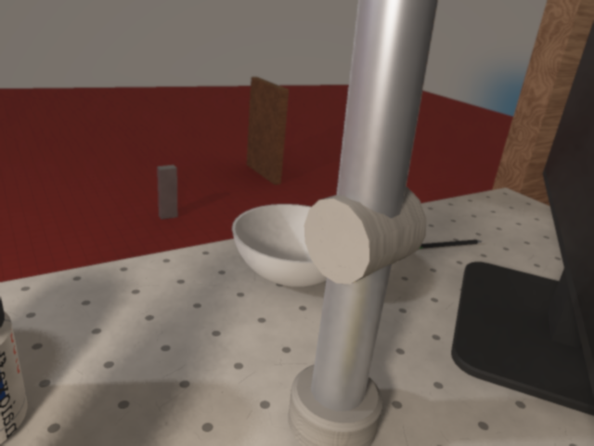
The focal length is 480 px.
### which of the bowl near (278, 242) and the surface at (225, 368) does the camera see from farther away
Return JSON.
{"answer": "bowl near (278, 242)"}

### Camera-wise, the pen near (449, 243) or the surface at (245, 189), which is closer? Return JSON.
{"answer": "pen near (449, 243)"}

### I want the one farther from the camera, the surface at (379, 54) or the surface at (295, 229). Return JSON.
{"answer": "surface at (295, 229)"}

